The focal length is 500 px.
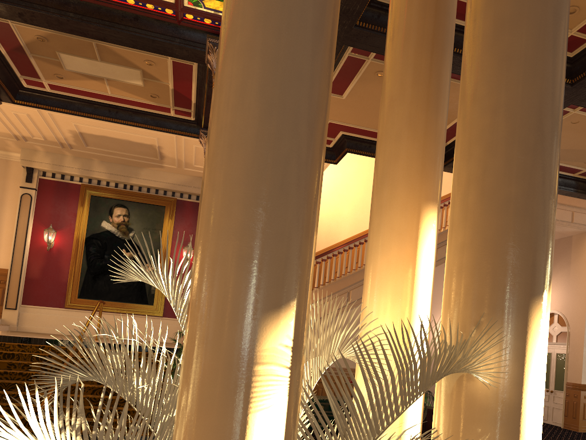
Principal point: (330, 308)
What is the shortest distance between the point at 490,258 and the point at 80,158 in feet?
47.6

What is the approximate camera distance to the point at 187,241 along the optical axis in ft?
47.6

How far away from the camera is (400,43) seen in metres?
2.46

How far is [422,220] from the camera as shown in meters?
2.37

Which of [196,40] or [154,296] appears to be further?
[154,296]

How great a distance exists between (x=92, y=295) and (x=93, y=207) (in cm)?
245

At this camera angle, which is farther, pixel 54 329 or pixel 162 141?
pixel 54 329

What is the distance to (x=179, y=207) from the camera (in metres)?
14.5

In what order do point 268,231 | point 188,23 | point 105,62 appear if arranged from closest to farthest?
1. point 268,231
2. point 188,23
3. point 105,62

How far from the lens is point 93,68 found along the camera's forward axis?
333 inches

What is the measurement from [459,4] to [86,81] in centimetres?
660

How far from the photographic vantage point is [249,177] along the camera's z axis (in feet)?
4.33

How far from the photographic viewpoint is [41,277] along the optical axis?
13405mm

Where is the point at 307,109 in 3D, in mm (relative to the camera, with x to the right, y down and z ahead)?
(-78, -554, 1382)

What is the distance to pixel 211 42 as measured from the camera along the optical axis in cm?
675

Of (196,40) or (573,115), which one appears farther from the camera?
(573,115)

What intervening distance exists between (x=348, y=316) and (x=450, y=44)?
9756mm

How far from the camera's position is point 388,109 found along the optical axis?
8.08 ft

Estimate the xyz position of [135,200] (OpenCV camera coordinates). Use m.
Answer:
(-5.62, -3.06, 14.13)

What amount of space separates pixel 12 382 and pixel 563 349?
14033mm

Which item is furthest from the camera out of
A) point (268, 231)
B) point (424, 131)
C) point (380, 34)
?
point (380, 34)

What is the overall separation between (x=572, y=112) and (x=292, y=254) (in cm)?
894

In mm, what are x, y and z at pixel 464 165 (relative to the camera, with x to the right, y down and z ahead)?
(438, -477, 1664)
